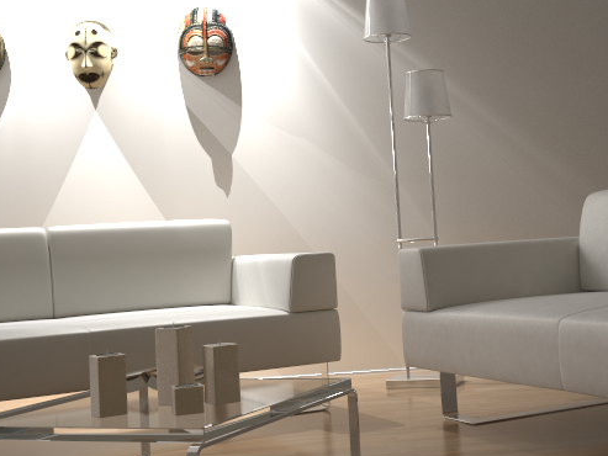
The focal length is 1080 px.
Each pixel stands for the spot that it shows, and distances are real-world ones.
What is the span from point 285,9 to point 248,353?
1981 millimetres

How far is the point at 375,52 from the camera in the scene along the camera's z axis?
509cm

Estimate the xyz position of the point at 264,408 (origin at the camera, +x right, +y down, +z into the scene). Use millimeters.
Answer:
(-86, 408, 2517)

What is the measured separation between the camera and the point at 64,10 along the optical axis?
515cm

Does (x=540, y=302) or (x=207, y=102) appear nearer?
(x=540, y=302)

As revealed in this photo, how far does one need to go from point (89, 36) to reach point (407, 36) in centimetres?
149

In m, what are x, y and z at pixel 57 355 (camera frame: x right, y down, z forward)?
(-0.77, 0.40, 3.54)

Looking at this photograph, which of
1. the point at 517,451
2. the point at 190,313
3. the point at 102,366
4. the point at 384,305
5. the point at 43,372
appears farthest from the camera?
the point at 384,305

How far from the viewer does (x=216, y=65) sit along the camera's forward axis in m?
5.08

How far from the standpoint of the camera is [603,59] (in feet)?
16.6

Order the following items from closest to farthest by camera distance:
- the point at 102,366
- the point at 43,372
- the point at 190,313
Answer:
the point at 102,366 < the point at 43,372 < the point at 190,313

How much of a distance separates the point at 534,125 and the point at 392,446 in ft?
7.52

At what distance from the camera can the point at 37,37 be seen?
5154 millimetres

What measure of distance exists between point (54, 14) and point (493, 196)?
88.4 inches

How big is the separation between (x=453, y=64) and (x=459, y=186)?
1.92 ft

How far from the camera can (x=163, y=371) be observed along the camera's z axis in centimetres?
267

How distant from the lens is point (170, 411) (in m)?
2.57

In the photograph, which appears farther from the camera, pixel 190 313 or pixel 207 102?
pixel 207 102

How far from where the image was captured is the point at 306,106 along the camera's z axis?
510 centimetres

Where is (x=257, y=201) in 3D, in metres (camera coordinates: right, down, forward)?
(-0.22, -0.13, 5.11)

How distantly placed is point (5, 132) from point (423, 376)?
88.7 inches

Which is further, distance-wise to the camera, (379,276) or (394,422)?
(379,276)

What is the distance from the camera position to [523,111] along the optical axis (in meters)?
5.06
